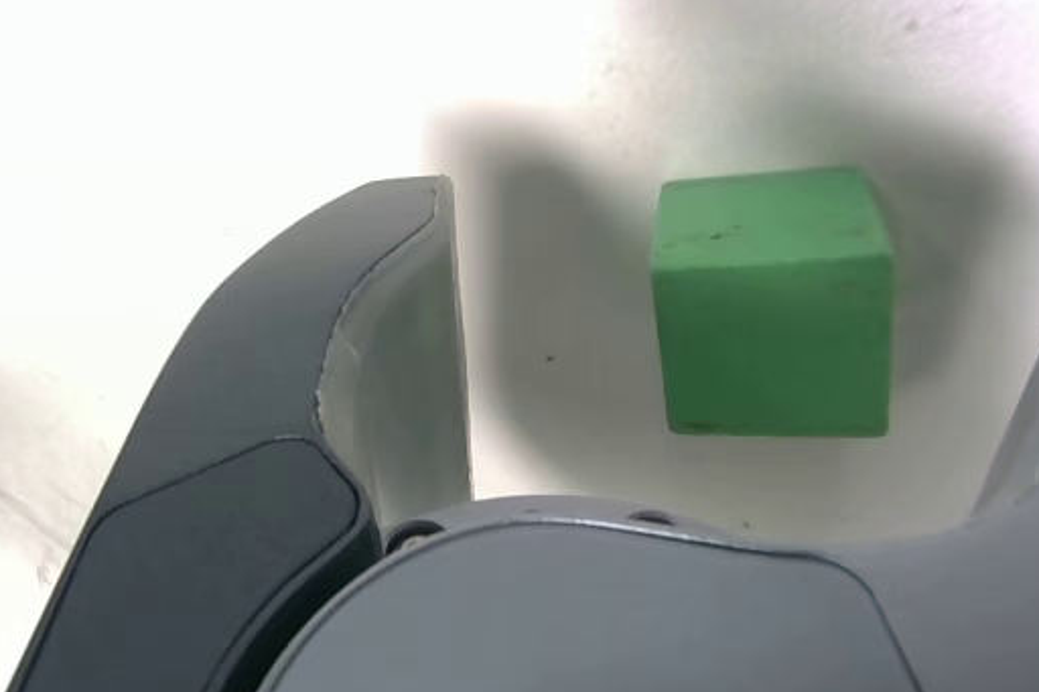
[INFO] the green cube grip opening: 1.6 in
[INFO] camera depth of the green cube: 5.6 in
